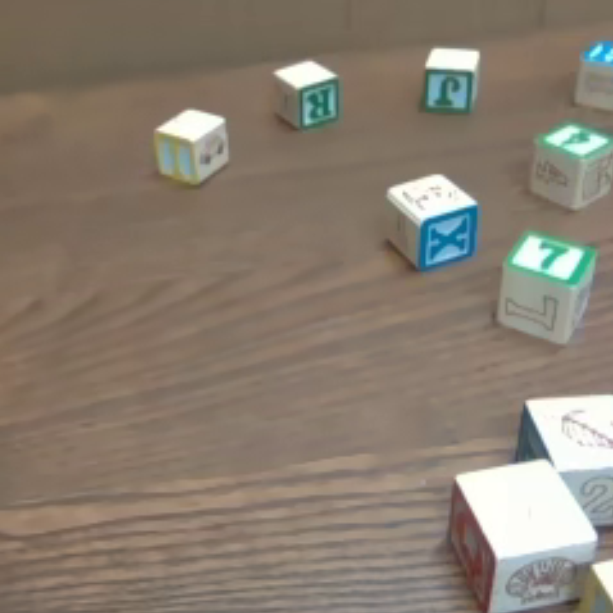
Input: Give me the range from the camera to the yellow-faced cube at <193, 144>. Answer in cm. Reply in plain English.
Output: The depth is 46 cm.
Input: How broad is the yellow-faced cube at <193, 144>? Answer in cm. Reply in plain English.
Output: I'd estimate 4 cm.
